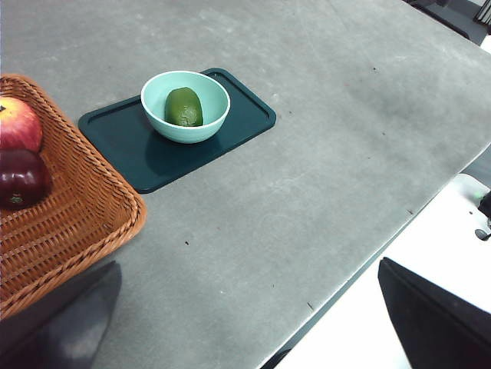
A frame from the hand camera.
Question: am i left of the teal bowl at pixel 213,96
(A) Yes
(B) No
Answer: (B)

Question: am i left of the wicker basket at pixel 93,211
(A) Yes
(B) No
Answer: (B)

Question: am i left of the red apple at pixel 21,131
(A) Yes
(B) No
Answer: (B)

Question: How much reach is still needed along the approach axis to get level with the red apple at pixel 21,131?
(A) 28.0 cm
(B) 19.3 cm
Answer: (A)

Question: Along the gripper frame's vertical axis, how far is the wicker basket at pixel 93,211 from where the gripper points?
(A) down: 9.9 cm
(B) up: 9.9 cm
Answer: (A)

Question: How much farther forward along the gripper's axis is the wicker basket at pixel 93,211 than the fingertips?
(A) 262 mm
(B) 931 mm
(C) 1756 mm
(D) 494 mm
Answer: (A)

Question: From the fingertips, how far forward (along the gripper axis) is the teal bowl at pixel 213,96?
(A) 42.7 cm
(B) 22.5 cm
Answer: (A)

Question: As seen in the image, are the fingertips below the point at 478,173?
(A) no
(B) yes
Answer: (B)

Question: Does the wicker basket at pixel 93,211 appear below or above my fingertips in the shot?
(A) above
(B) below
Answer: (A)

